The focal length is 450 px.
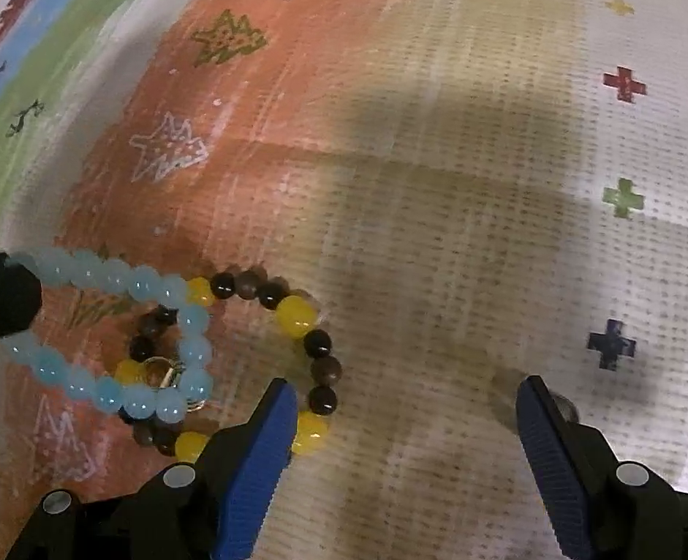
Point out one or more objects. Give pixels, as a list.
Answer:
- small gold ring (161,370)

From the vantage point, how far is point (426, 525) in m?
0.123

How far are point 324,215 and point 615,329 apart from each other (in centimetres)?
10.9

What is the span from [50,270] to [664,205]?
8.12 inches

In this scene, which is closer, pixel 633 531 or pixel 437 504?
pixel 633 531

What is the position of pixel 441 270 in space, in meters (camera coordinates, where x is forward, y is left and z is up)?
(0.147, -0.032, 0.003)

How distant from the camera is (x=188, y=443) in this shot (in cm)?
14.0

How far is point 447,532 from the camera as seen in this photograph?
4.74 inches

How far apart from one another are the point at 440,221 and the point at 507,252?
2.5 centimetres

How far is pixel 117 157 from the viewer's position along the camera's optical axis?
0.190 meters

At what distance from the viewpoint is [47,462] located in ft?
0.487

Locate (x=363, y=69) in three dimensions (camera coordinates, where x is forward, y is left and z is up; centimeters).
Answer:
(18.0, -0.6, 9.1)

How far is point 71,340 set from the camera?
163 mm

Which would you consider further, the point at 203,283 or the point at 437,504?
the point at 203,283

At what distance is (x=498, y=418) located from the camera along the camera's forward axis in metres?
0.128

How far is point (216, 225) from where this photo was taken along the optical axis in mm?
169

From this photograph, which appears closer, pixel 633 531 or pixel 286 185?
pixel 633 531

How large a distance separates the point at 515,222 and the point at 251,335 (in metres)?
0.099
